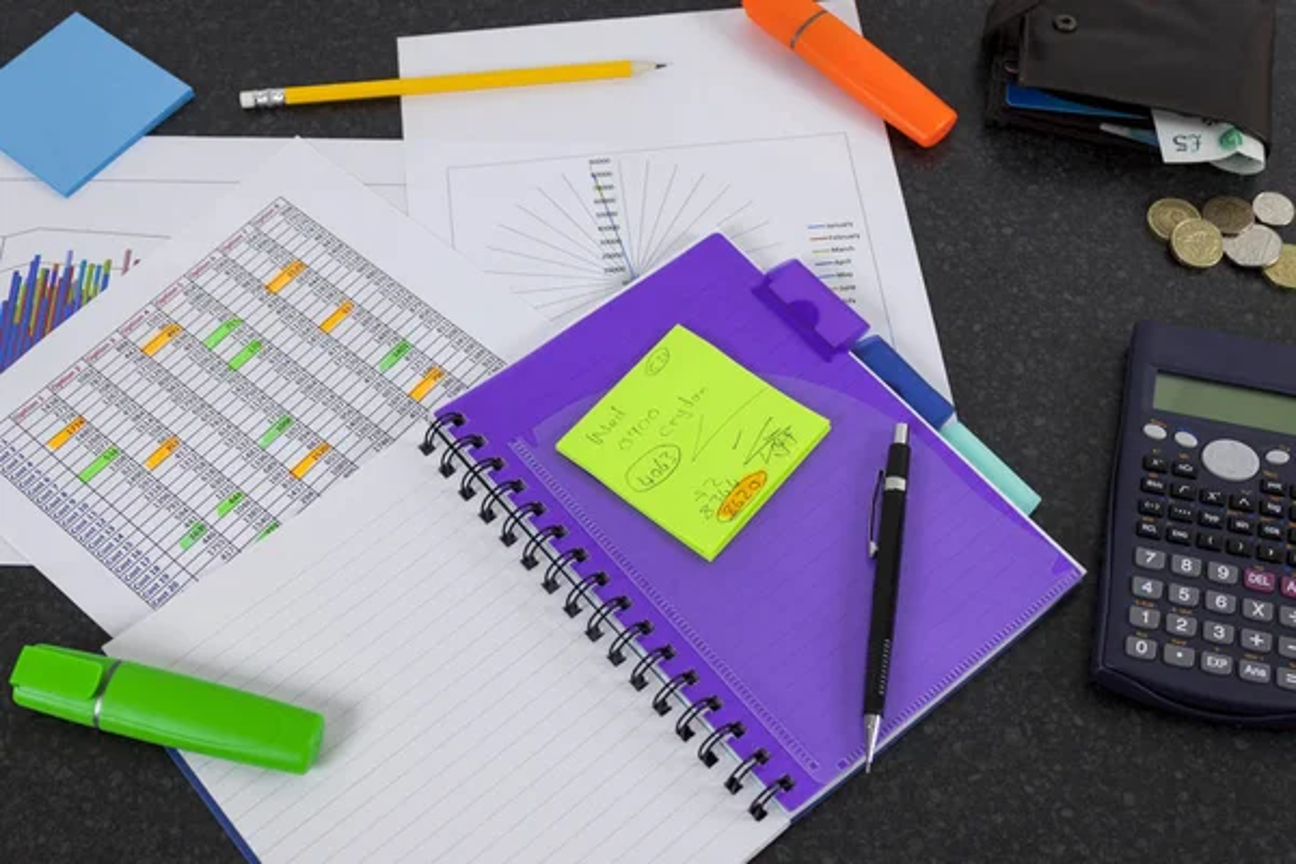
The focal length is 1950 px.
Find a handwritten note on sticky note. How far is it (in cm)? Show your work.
Location: (694, 441)
Edge pixels: (562, 437), (811, 450)
Size in the image = √((811 - 562)² + (450 - 437)²) = 249 px
Real size ≈ 9.7 cm
Depth = focal length × real size / size in the image = 1950 × 9.7 / 249 = 76.0 cm
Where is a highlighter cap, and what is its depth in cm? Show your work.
Location: (59, 681)
Edge pixels: (9, 677), (102, 687)
Size in the image = √((102 - 9)² + (687 - 677)²) = 94 px
Real size ≈ 3.4 cm
Depth = focal length × real size / size in the image = 1950 × 3.4 / 94 = 70.5 cm
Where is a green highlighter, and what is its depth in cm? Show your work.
Location: (167, 709)
Edge pixels: (14, 670), (318, 746)
Size in the image = √((318 - 14)² + (746 - 670)²) = 313 px
Real size ≈ 11.3 cm
Depth = focal length × real size / size in the image = 1950 × 11.3 / 313 = 70.4 cm
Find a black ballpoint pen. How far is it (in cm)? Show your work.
Location: (886, 584)
Edge pixels: (865, 770), (903, 424)
Size in the image = √((903 - 865)² + (770 - 424)²) = 348 px
Real size ≈ 13.0 cm
Depth = focal length × real size / size in the image = 1950 × 13.0 / 348 = 72.8 cm
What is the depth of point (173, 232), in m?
0.836
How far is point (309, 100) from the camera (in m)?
0.863
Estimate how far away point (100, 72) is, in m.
0.875
